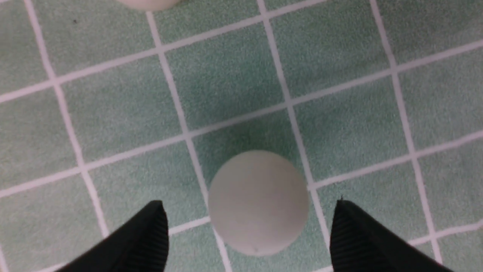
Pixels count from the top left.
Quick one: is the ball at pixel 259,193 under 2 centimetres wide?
No.
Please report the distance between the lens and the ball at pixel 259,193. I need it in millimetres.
It's roughly 138 millimetres from the lens.
